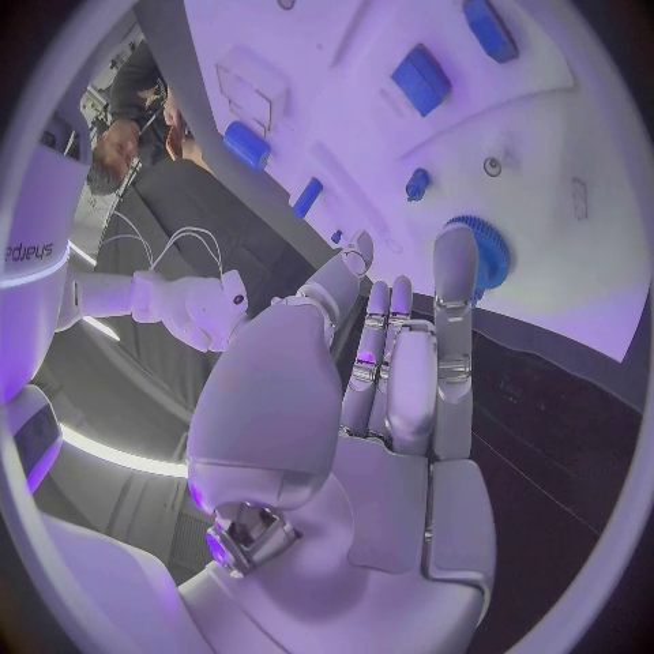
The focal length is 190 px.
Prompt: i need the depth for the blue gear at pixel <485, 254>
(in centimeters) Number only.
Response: 9.8

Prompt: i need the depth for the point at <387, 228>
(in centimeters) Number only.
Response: 18.1

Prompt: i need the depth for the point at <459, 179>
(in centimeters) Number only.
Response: 8.4

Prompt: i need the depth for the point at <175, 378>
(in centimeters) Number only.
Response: 110.4

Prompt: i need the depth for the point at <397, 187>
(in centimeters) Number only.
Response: 12.9

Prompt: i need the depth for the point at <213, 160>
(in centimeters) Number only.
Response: 39.3

